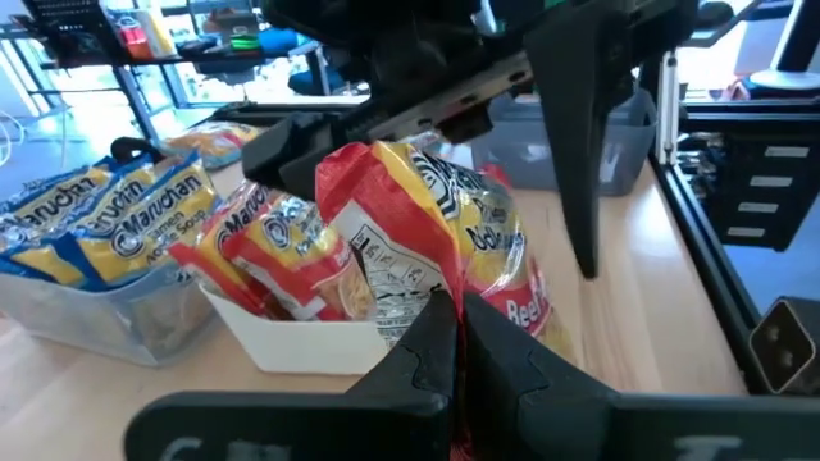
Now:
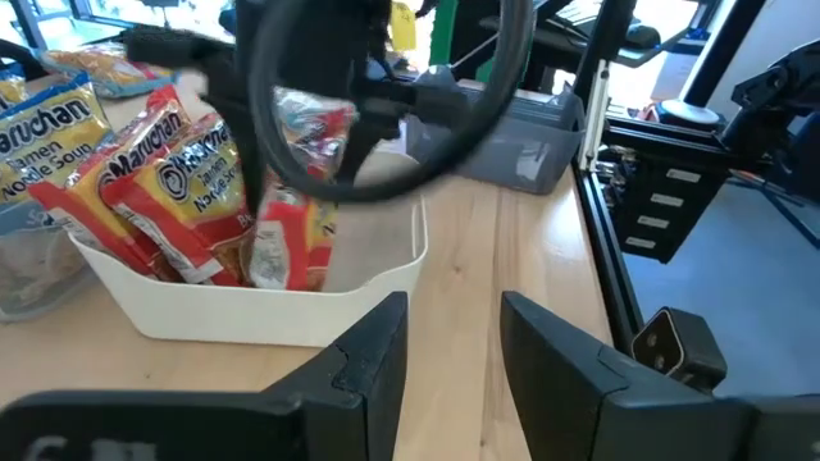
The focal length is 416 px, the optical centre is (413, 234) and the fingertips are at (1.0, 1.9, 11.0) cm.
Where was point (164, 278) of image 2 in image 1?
[274, 318]
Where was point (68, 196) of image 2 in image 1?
[197, 253]
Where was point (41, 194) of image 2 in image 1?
[177, 253]
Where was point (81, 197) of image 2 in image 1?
[206, 253]
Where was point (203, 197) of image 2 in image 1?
[302, 243]
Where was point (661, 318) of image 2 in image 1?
[780, 309]
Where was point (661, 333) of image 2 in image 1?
[783, 326]
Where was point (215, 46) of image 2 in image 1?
[308, 125]
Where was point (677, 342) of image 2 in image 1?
[804, 334]
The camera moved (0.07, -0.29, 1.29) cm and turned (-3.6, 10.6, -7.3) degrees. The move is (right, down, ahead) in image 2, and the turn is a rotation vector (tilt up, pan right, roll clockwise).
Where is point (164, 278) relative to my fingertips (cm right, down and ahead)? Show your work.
Match in image 1: (274, 318)
Lens distortion: small, but the shift is too small to rely on once the turn is undone
Estimated depth ≈ 24.3 cm
Right of the camera ≈ -14.7 cm
Down from the camera ≈ 2.6 cm
From the fingertips = (right, down, depth) − fingertips = (-14.7, 2.6, 24.3) − (1.0, 1.9, 11.0) = (-15.7, 0.7, 13.3) cm
Between the fingers? no
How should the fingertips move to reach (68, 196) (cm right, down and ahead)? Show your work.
Match in image 1: (197, 253)
Lens distortion: small, but the shift is too small to rely on once the turn is undone
Estimated depth ≈ 19.7 cm
Right of the camera ≈ -16.6 cm
Down from the camera ≈ -1.8 cm
From the fingertips = (right, down, depth) − fingertips = (-16.6, -1.8, 19.7) − (1.0, 1.9, 11.0) = (-17.6, -3.7, 8.7) cm
Between the fingers? no
